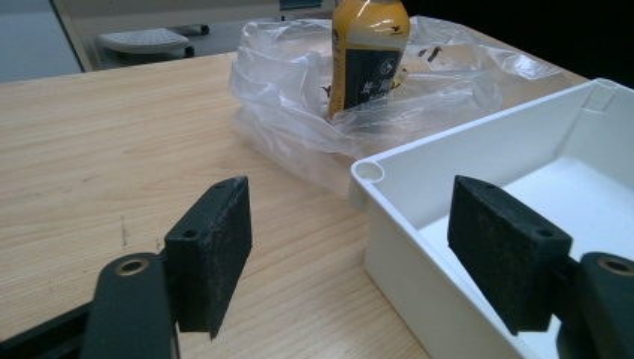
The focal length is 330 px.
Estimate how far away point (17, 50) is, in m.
1.063
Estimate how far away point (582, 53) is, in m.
1.153
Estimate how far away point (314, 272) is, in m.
0.221
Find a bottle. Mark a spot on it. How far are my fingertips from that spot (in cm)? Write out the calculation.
Where the fingertips would meet: pixel (345, 201), depth ~ 11.4 cm
Bottle: pixel (367, 57), depth ~ 23.3 cm
Forward = object depth - fingertip depth = 23.3 - 11.4 = 11.9 cm
Right of the fingertips ~ 2.6 cm
Down from the fingertips ~ -9.5 cm
Straight-line distance = sqrt(forward**2 + right**2 + down**2) = sqrt(11.9**2 + 2.6**2 + (-9.5)**2) = 15.4 cm
